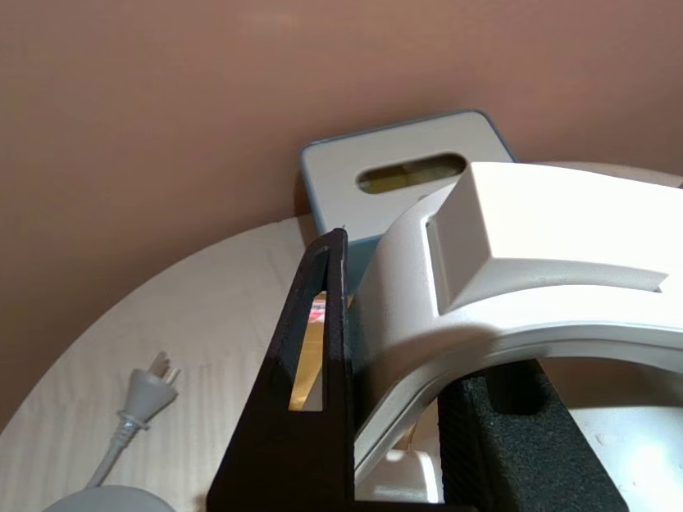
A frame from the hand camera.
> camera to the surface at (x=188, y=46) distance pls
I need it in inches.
14.3 inches from the camera.
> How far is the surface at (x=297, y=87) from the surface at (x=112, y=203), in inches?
~7.2 inches
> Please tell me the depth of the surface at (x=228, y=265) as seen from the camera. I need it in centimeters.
The camera is 52.7 centimeters from the surface at (x=228, y=265).
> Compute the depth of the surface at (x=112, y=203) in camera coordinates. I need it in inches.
It's 17.6 inches away.
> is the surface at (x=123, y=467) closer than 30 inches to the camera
yes
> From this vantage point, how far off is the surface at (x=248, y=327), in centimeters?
About 48.5 centimeters.
